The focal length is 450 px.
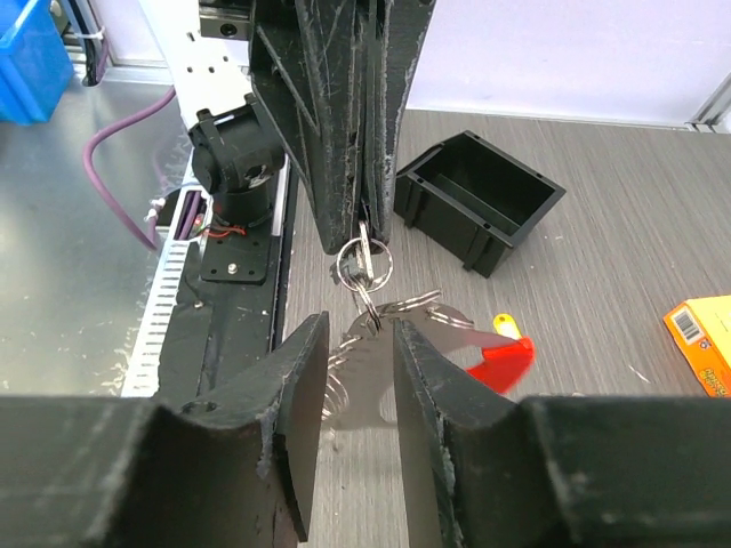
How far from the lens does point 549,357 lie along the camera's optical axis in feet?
1.53

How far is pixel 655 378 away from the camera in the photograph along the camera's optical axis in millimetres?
463

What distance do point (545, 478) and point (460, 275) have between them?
0.49 metres

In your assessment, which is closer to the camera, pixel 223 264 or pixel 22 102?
pixel 223 264

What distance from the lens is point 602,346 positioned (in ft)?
1.57

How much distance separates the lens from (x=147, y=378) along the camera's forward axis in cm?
41.3

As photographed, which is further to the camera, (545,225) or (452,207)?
(545,225)

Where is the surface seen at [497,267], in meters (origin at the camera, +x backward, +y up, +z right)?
(-0.507, 0.007, 0.148)

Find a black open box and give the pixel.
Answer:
(480, 200)

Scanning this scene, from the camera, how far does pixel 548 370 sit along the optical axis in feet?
1.50

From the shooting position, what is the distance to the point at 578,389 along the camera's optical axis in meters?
0.45

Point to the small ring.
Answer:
(363,260)

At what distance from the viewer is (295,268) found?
0.50 meters

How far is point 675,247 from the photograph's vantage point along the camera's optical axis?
574 millimetres

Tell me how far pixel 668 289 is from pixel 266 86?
0.55 metres

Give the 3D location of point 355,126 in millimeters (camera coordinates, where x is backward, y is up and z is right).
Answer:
(-131, 43, -3)

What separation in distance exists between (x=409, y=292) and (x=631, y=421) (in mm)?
465

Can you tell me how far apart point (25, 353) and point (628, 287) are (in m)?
0.64

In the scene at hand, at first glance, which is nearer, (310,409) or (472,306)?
(310,409)
